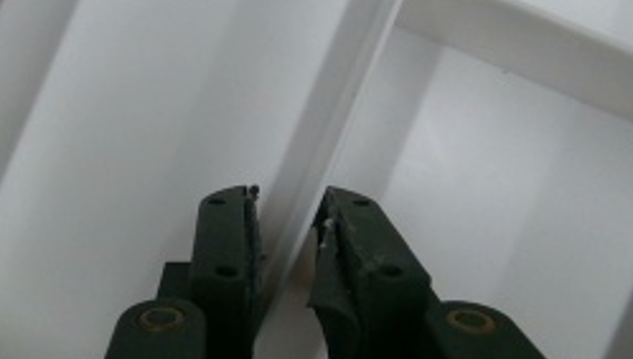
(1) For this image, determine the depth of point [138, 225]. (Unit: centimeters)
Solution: Depth: 11.1 centimeters.
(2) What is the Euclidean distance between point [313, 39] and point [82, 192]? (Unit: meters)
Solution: I get 0.057 meters.
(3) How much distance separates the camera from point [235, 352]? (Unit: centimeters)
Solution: Roughly 7.3 centimeters from the viewpoint.
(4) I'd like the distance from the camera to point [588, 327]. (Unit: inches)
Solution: 4.6 inches.
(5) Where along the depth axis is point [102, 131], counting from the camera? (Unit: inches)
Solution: 4.4 inches, roughly.
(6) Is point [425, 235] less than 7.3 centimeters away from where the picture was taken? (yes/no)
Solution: No.
